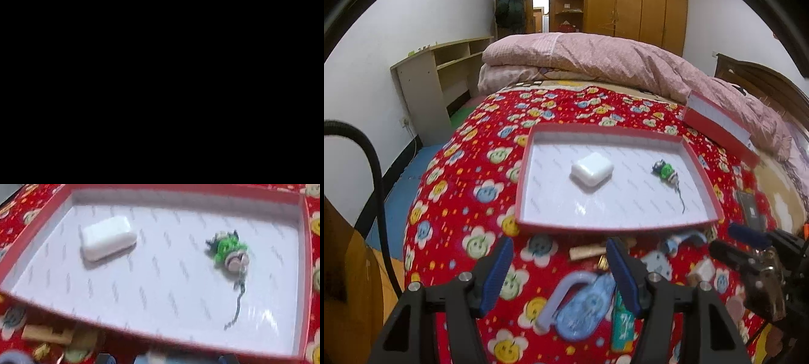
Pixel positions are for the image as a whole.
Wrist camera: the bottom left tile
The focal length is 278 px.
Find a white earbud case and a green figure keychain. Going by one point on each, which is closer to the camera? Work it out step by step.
White earbud case: at (108, 237), depth ≈ 25.8 cm
Green figure keychain: at (229, 251), depth ≈ 22.7 cm
Depths: 22.7 < 25.8
Closer: green figure keychain
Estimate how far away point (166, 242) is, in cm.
26.8
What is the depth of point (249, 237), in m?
0.257
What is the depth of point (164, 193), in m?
0.294
